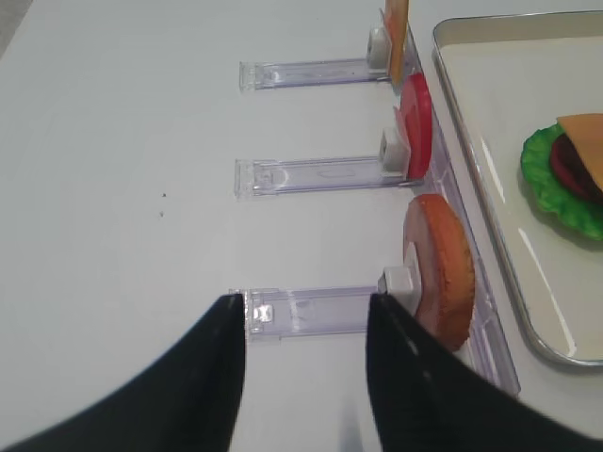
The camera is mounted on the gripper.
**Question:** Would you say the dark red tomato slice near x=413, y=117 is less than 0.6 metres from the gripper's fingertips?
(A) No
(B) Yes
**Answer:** (B) Yes

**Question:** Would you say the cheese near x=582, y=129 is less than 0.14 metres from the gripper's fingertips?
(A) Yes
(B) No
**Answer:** (B) No

